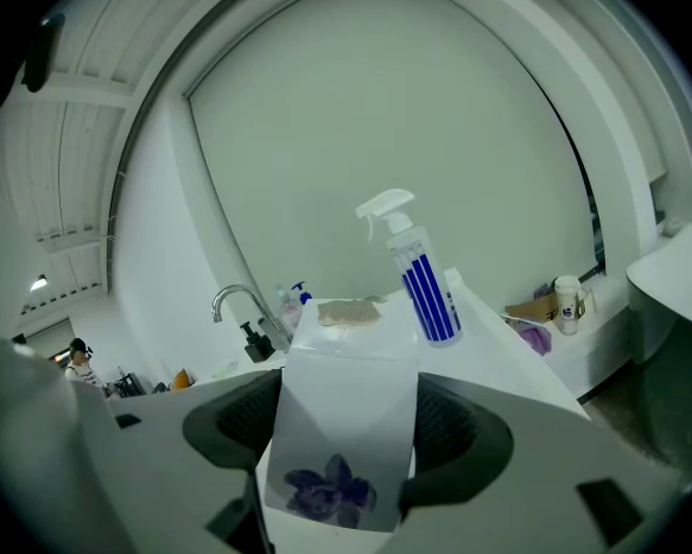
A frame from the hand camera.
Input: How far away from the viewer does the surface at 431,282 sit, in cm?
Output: Somewhere near 22.8 centimeters.
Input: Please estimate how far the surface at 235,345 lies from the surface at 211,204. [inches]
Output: roughly 27.7 inches
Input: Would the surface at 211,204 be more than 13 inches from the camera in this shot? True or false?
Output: True
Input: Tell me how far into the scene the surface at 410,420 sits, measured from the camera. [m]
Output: Depth: 0.063 meters.
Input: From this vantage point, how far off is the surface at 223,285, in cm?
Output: That's 66.9 centimeters.
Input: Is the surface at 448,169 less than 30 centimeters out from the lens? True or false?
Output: False
